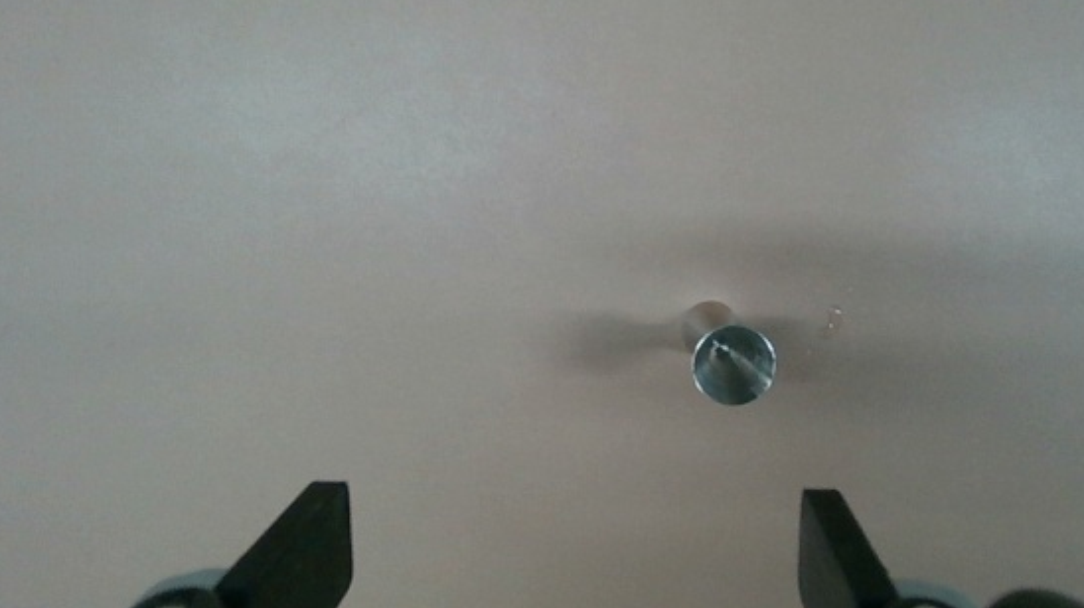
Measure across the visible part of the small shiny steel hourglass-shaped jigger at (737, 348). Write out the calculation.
Actual span: about 4.7 cm
Edge pixels: (691, 361), (769, 340)
Span in pixels = sqrt((769 - 691)^2 + (361 - 340)^2) = 81 px
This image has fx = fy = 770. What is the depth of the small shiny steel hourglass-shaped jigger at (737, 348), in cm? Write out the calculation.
Distance = focal length * actual span / span in pixels = 770 * 4.7 / 81 = 44.7 cm
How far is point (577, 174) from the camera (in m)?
0.55
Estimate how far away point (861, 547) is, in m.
0.13
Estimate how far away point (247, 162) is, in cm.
54.6
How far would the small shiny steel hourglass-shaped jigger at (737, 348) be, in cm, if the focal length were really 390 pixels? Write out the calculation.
Distance = focal length * actual span / span in pixels = 390 * 4.7 / 81 = 22.6 cm
